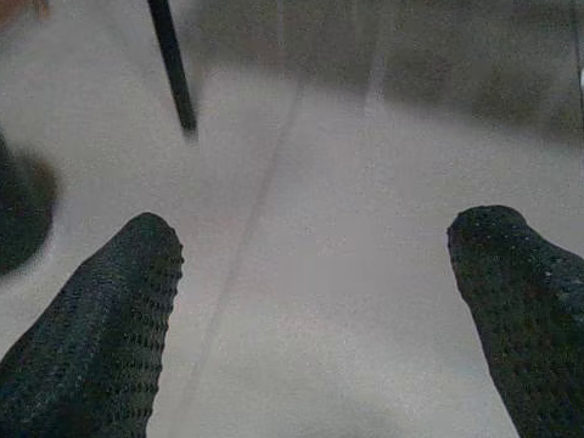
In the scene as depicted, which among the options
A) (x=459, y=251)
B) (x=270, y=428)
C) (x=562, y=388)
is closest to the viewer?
(x=562, y=388)

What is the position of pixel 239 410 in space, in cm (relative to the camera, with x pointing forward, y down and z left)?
(73.0, 28.0, 7.8)

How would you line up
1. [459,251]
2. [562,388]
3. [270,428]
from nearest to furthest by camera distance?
[562,388] < [459,251] < [270,428]

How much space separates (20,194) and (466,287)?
86.3 centimetres

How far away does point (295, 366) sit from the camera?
2.488 feet

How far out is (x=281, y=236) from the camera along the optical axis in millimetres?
868

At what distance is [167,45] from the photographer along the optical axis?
2.587 feet

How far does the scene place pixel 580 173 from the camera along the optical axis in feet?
3.031

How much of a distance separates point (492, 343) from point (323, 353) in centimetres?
70.4

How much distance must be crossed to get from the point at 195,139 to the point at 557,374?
95.4 cm

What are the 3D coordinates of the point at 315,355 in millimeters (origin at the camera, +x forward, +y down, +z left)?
(765, 209, -35)

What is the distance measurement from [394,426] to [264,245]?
34.8 centimetres

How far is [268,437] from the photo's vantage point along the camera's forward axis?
71.1cm

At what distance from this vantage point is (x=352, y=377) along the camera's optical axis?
29.41 inches

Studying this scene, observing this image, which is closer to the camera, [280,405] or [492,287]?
[492,287]

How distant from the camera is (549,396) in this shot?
0.235ft

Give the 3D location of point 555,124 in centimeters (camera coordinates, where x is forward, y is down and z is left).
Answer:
(98.1, -18.8, -52.4)

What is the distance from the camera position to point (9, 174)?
80.0cm

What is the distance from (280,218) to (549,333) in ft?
2.681

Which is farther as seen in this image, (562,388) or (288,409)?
(288,409)

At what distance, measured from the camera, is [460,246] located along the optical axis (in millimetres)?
102

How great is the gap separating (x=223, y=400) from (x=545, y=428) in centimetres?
71.8

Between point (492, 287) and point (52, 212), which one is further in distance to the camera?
point (52, 212)
